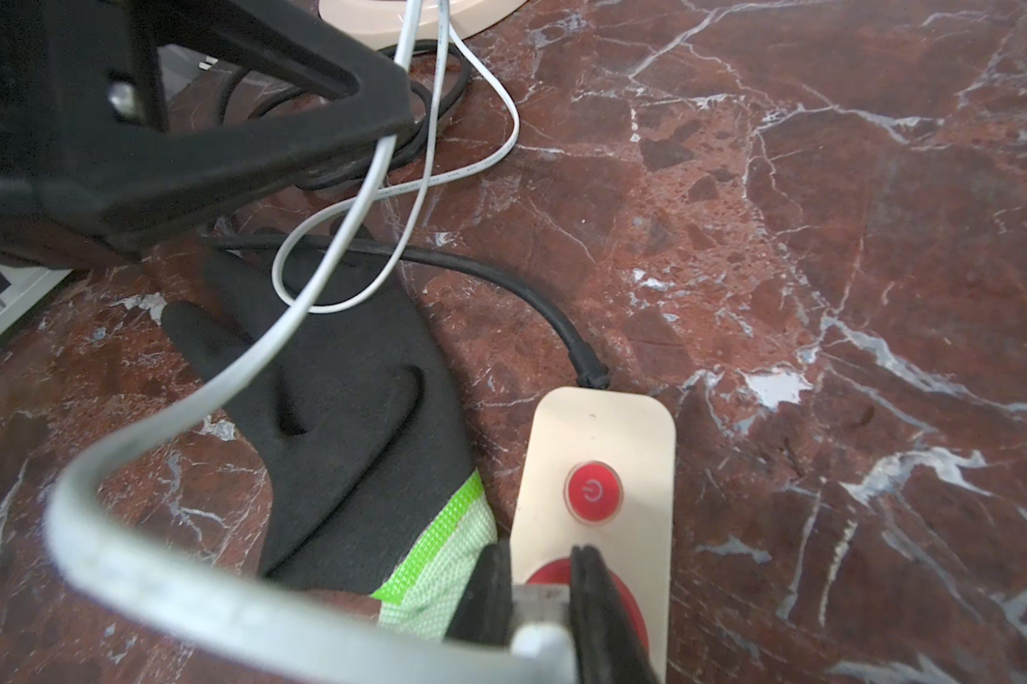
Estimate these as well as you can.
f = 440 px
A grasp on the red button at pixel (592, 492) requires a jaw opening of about 1.6 centimetres.
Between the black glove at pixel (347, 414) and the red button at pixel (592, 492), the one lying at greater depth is the black glove.
